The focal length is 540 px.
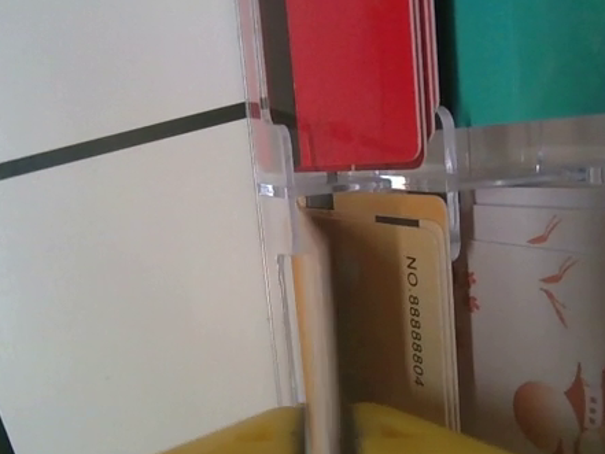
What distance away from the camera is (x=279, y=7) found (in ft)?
0.358

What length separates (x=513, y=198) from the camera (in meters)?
0.084

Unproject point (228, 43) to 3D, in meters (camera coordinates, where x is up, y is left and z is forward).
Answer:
(0.044, 0.018, 0.132)

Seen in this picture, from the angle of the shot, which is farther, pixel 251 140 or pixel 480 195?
pixel 251 140

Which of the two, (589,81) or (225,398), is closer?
(589,81)

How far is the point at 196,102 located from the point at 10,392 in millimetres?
87

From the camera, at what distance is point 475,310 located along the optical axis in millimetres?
92

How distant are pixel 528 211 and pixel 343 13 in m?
0.046

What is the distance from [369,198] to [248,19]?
2.35 inches

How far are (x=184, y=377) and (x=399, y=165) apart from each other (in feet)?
0.278

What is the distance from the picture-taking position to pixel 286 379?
14.3 cm

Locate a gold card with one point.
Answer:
(317, 314)

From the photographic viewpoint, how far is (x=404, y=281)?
9.6 centimetres

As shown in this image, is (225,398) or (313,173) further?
(225,398)

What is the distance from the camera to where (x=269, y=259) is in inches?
5.42

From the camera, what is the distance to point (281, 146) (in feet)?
0.387

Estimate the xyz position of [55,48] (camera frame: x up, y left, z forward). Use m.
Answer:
(0.041, 0.057, 0.127)

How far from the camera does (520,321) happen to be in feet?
0.285
